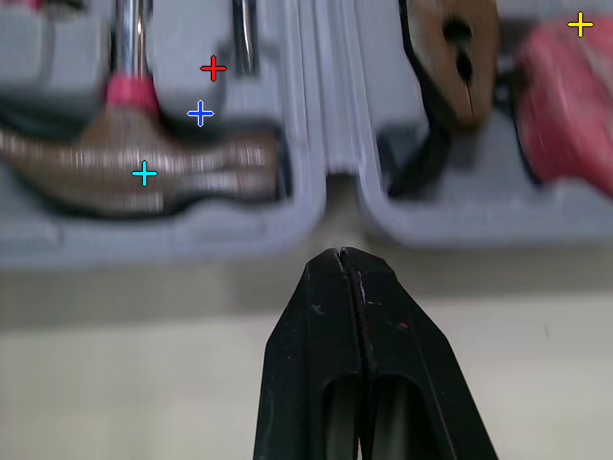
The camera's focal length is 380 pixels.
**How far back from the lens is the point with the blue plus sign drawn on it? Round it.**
9 cm.

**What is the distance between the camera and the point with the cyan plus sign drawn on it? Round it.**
8 cm.

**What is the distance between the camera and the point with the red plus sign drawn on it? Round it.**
10 cm.

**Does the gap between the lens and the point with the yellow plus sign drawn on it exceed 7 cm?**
Yes.

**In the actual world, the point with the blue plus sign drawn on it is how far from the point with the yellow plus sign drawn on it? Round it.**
11 cm.

